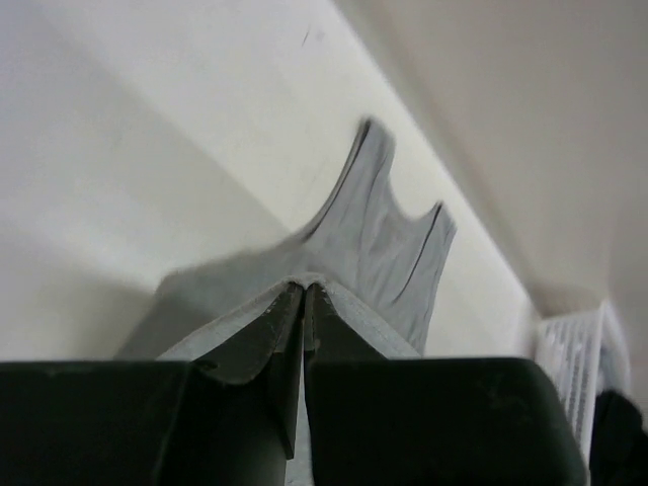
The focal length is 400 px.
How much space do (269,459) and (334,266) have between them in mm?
313

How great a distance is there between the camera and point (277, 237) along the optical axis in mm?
339

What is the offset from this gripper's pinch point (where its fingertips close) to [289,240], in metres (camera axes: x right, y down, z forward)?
(-0.019, -0.024, 0.198)

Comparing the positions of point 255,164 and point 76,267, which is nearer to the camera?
point 76,267

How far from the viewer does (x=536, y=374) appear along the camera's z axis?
37 mm

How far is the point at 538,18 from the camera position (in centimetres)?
35.8

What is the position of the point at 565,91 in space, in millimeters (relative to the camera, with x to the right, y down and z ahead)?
(256, -162, 402)

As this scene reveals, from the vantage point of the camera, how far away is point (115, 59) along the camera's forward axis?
25.9 centimetres

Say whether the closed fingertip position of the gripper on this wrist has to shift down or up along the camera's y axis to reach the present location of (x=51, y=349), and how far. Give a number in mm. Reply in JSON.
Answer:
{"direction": "down", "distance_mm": 42}

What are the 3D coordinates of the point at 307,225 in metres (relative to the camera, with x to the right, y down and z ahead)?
(-0.008, -0.021, 0.363)

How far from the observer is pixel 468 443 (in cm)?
3.0

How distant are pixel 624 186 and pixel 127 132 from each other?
0.532 meters

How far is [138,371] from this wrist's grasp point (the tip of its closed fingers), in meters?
0.116

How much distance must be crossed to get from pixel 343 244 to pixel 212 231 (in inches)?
5.60

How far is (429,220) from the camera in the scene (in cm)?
50.1

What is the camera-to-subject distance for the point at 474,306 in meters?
0.567

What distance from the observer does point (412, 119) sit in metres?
0.490

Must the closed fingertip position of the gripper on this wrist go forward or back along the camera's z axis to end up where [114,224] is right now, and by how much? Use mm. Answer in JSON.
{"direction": "forward", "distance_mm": 103}

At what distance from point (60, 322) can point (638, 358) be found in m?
0.962

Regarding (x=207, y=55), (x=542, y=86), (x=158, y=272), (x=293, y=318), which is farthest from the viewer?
(x=542, y=86)

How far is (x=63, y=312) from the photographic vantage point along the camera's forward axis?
9.10 inches

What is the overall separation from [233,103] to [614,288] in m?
0.652

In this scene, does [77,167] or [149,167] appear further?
[149,167]

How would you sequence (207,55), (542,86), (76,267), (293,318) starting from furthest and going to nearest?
(542,86), (207,55), (76,267), (293,318)

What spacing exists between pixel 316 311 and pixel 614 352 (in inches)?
34.25

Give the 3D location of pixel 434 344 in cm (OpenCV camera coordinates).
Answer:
(14.8, 12.0, 49.2)
